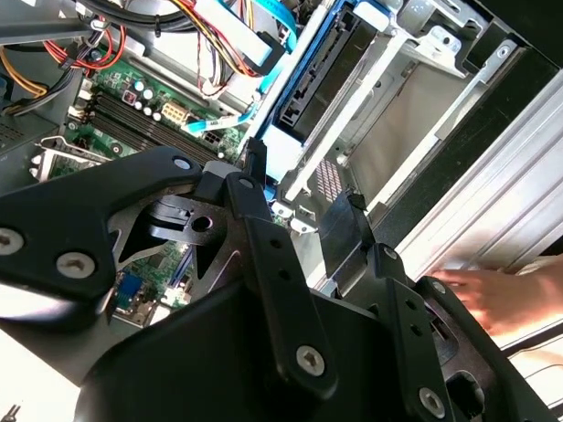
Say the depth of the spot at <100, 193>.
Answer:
Looks like 8.1 centimetres.
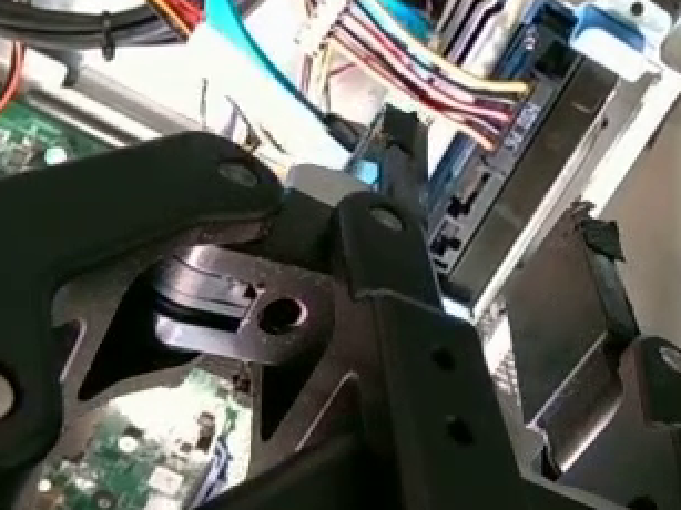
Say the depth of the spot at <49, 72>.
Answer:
Looks like 34.7 centimetres.
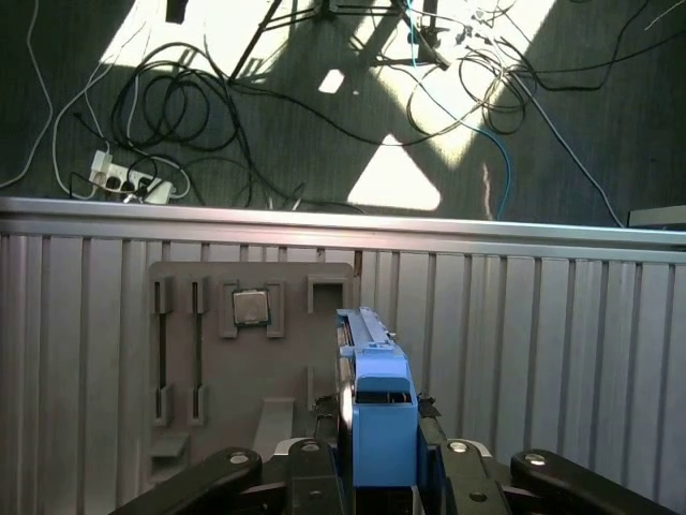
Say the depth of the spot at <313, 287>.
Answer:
Looks like 43.3 centimetres.
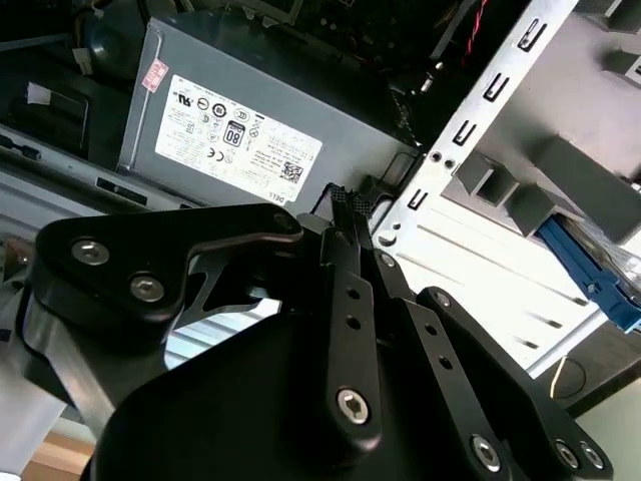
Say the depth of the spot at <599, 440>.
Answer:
Looks like 167.5 centimetres.
